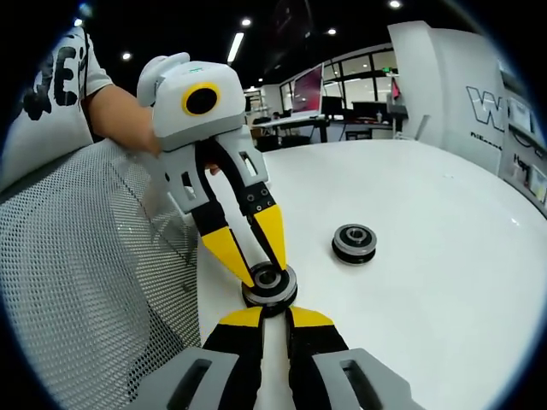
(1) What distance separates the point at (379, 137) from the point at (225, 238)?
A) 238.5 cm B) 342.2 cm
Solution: A
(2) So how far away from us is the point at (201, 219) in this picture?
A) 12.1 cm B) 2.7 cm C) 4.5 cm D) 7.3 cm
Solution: A
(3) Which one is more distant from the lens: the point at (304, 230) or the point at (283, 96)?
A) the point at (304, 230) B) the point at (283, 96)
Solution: B
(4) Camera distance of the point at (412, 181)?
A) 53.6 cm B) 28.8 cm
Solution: B
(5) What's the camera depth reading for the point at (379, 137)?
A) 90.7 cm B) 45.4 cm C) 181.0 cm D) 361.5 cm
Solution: C
